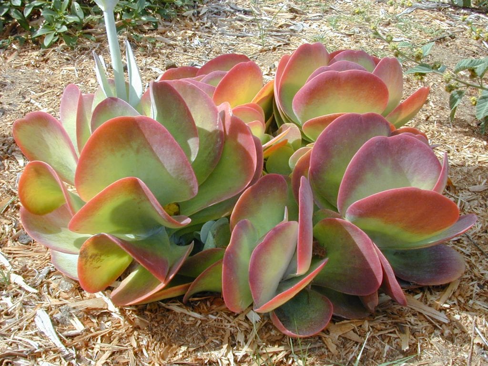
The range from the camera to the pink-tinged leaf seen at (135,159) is 850 millimetres.
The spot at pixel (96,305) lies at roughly 937 millimetres from the camera.
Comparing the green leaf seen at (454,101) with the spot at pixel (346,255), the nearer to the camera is the spot at pixel (346,255).
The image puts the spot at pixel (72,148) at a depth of 901 millimetres.
